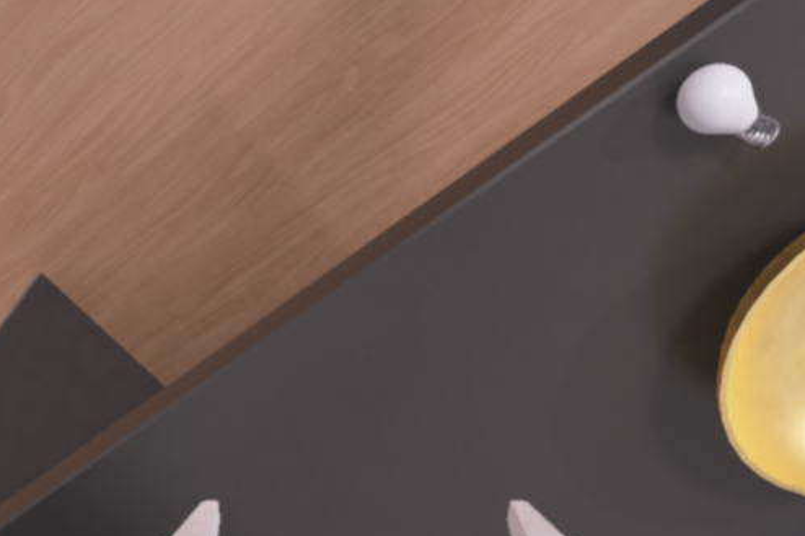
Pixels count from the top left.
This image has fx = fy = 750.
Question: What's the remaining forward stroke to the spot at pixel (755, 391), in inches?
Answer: 7.8 in

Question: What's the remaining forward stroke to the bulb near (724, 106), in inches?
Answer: 7.1 in

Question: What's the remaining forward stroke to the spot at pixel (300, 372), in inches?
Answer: 8.3 in

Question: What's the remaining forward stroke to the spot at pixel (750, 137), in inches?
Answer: 7.5 in

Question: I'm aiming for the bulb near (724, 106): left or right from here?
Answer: right

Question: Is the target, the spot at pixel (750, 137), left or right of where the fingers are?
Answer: right

